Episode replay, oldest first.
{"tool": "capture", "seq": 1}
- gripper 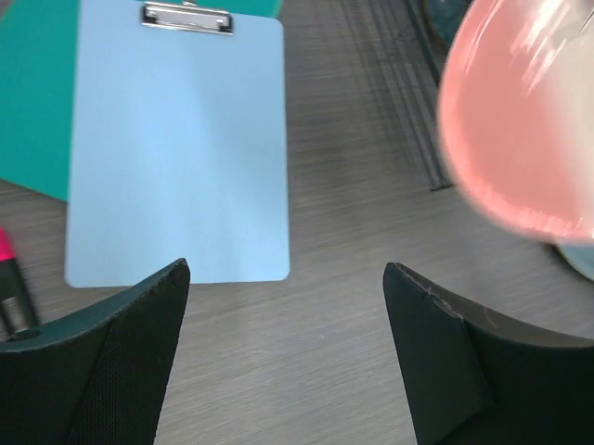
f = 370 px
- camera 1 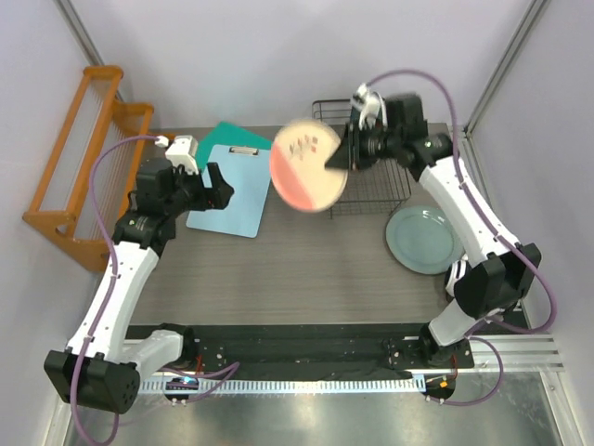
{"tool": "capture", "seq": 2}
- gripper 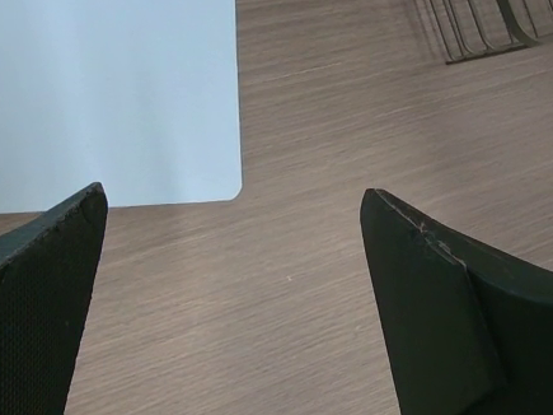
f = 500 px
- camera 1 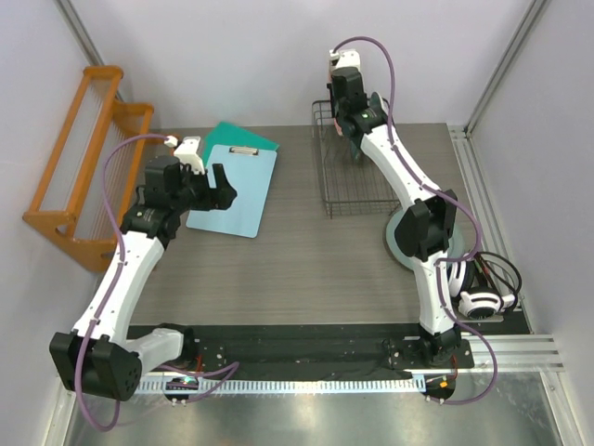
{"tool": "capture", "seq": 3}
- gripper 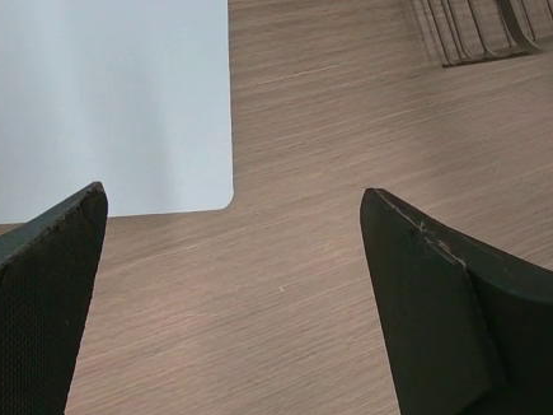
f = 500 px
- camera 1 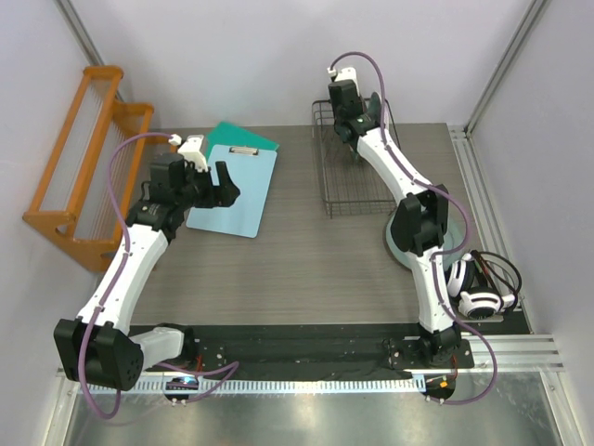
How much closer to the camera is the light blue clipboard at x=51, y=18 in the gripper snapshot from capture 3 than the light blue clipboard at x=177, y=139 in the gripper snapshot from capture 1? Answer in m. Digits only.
0.053

